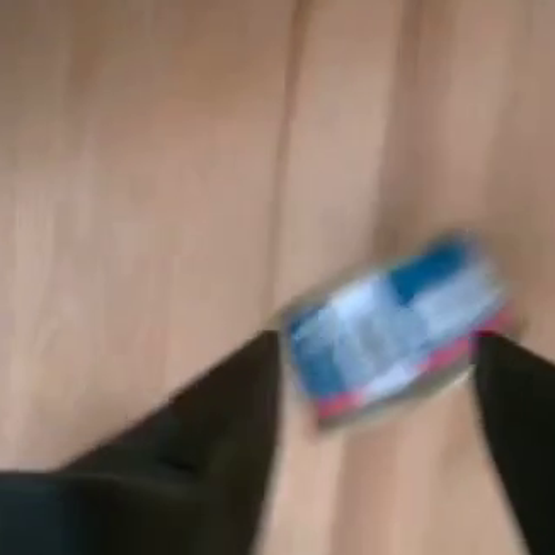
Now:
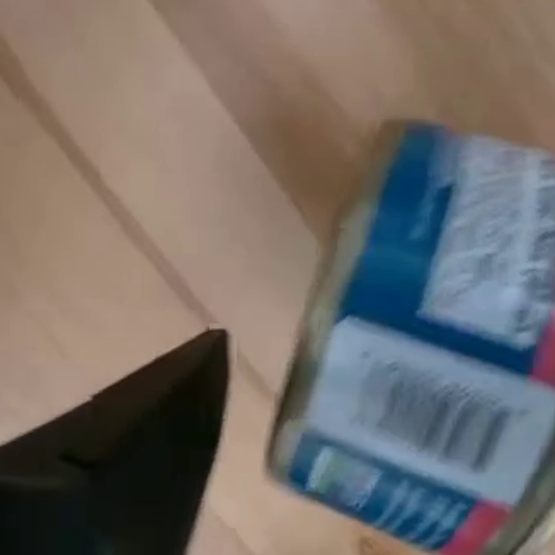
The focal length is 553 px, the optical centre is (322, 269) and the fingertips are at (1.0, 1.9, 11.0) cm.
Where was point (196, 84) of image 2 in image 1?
[372, 158]
